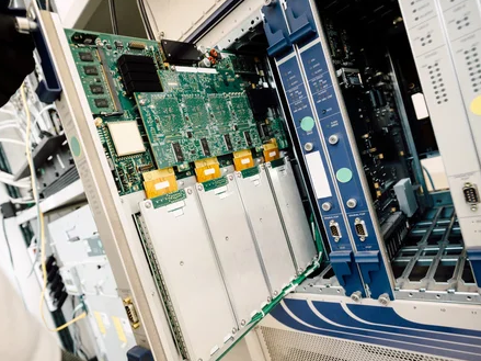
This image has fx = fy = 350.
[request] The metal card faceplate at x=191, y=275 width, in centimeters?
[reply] 6.0
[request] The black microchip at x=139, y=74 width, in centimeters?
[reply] 4.6
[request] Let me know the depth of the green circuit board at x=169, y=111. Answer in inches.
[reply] 16.3
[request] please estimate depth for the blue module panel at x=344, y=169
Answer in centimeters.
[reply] 42.8
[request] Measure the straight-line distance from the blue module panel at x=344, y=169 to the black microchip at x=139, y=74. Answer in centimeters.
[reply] 26.6
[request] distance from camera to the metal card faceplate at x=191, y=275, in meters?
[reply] 0.372
